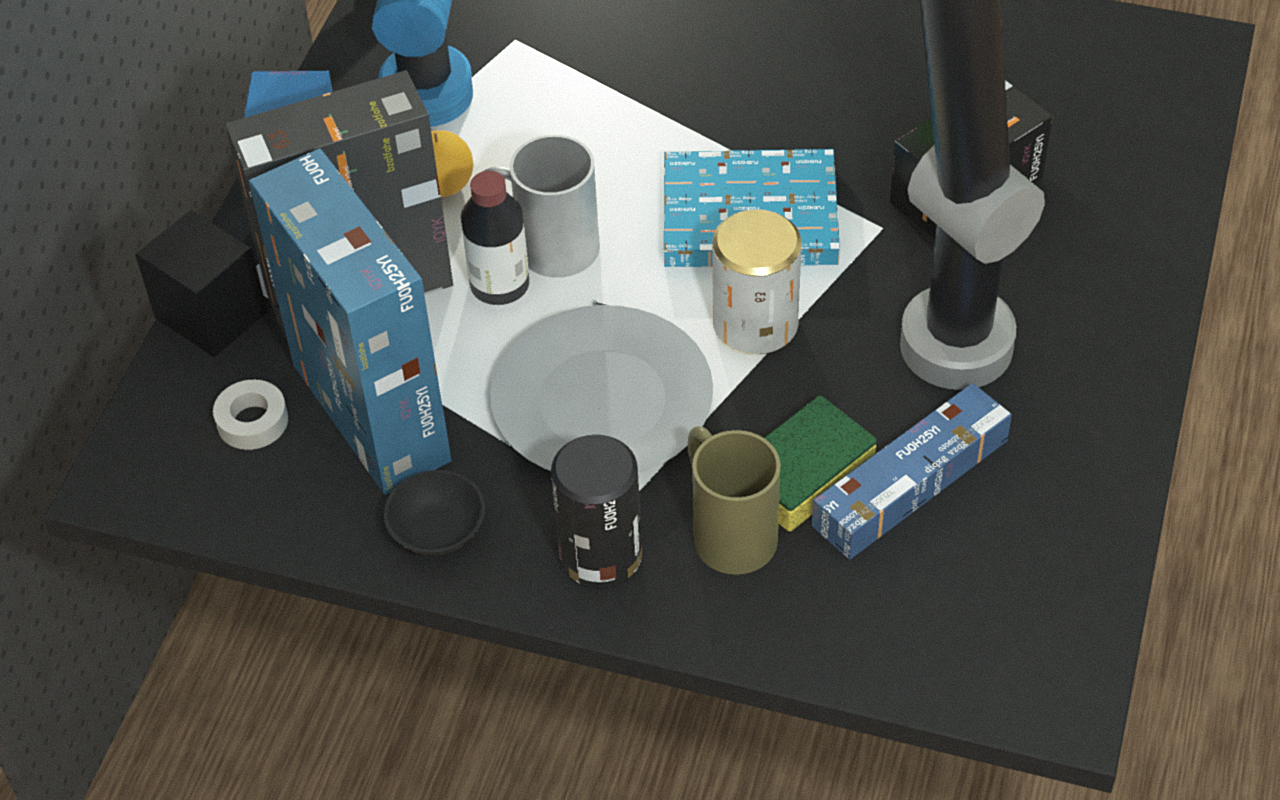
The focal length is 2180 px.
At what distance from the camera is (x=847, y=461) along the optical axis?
5.775ft

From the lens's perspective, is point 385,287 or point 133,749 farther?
point 133,749

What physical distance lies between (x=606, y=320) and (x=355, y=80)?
0.406 m

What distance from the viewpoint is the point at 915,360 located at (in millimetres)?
1841

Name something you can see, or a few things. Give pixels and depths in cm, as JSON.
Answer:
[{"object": "sponge", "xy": [816, 456], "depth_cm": 176.4}]

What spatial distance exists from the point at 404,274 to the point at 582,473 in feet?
0.659

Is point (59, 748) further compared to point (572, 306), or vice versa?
point (59, 748)

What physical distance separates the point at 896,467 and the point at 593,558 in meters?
0.258

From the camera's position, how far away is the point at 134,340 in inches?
88.55

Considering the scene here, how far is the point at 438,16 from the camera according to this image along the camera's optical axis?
77.02 inches

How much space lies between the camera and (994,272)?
5.799ft

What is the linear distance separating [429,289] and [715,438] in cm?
35.8

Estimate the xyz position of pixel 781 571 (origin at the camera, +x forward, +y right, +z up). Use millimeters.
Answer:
(1737, 113, -136)

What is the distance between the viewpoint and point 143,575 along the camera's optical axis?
2.396 m

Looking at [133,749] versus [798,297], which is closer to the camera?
[798,297]

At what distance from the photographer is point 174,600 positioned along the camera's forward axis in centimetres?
249.5

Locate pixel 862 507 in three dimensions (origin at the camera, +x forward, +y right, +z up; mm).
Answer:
(1728, 176, -85)

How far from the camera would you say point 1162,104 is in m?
2.052
